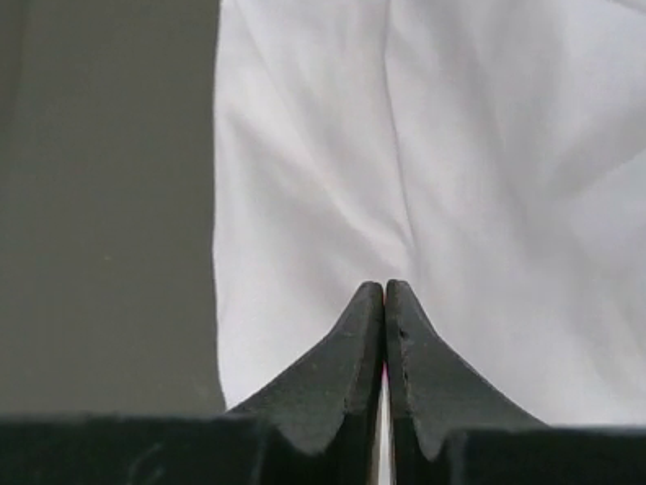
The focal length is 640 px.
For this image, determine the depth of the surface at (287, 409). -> approx. 7.9 centimeters
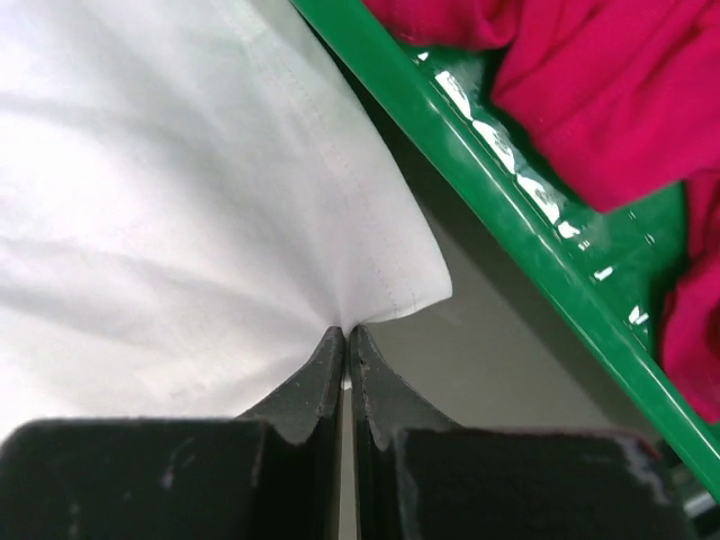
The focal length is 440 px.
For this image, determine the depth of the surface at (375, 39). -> approx. 10.3 centimeters
